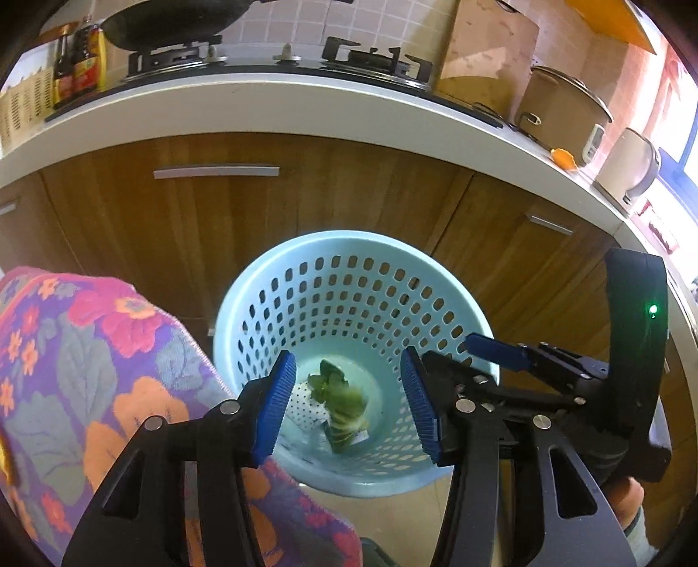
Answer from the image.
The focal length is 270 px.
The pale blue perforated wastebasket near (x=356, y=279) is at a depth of 34.8 cm.
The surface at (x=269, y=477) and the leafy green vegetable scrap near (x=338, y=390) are 26.9 cm apart.
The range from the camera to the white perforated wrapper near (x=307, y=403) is 37.0 cm.
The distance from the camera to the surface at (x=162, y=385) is 11.3 cm.
